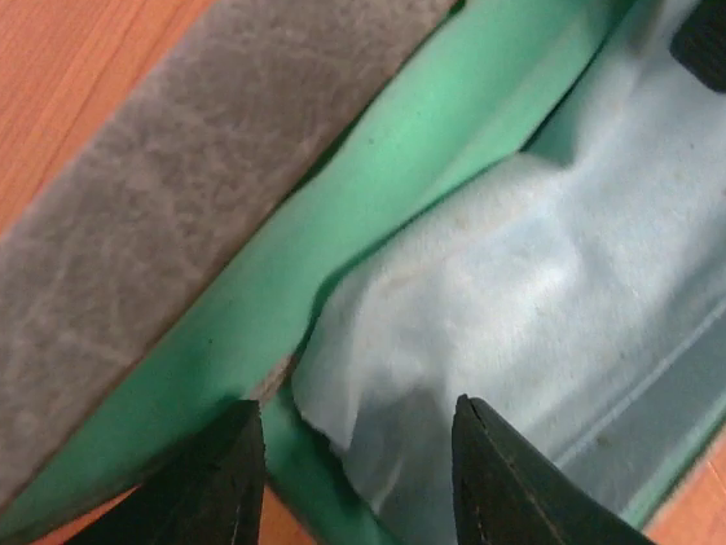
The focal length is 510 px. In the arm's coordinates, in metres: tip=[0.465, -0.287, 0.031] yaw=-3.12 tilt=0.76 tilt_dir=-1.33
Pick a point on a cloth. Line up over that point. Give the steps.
Cloth: pixel (573, 290)
Going straight down, the gripper lands at: (356, 431)
Error right in the image ≈ 0.044 m
Error up in the image ≈ 0.027 m
Image right, in the arm's axes = (cos(yaw), sin(yaw)) = (cos(-3.12), sin(-3.12)) = (-1.000, -0.022)
Image up, in the arm's axes = (-sin(yaw), cos(yaw)) = (0.022, -1.000)
Move = error right × image right + error up × image up = 0.044 × (-1.000, -0.022) + 0.027 × (0.022, -1.000) = (-0.043, -0.028) m
Goal = tip + move = (0.465, -0.287) + (-0.043, -0.028) = (0.422, -0.315) m
Distance to move = √((-0.043)² + (-0.028)²) = 0.051 m
Lined up before the move (within 0.02 m)? 0.051 ≥ 0.02, so no
